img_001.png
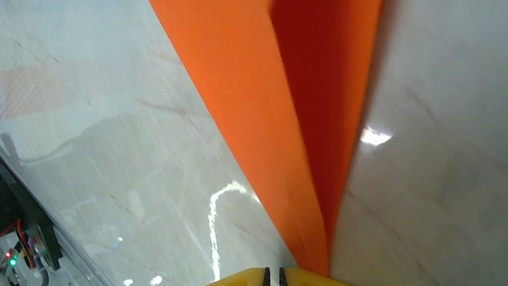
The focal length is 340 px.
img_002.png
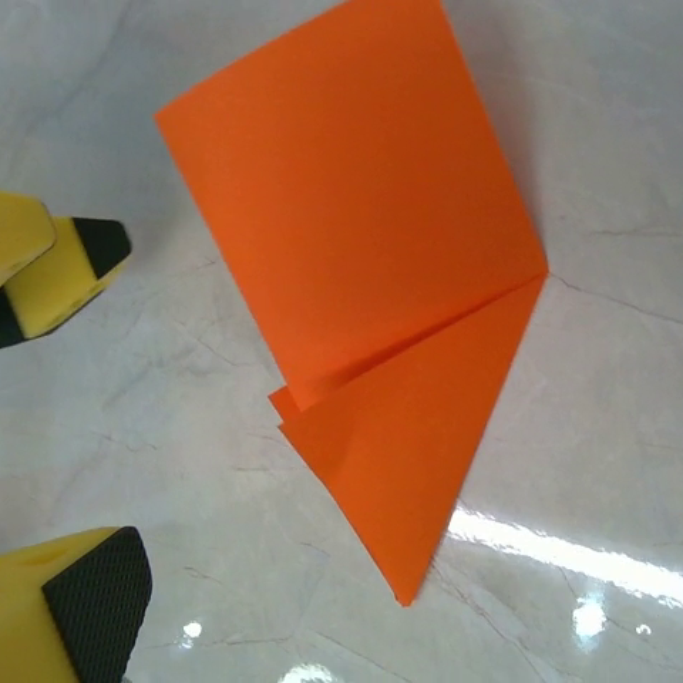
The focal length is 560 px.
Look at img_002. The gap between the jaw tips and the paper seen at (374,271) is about 10.0 centimeters.
